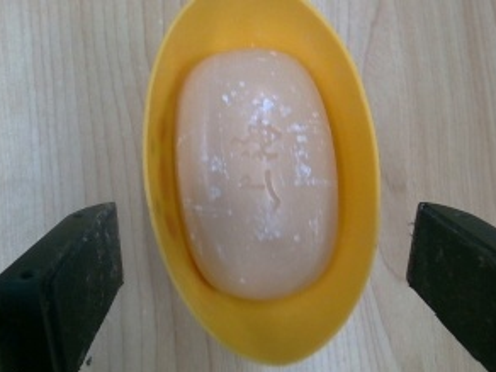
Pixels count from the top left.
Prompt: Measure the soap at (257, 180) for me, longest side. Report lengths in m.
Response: 0.088 m

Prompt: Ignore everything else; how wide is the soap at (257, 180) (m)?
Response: 0.054 m

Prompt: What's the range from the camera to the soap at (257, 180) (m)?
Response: 0.124 m

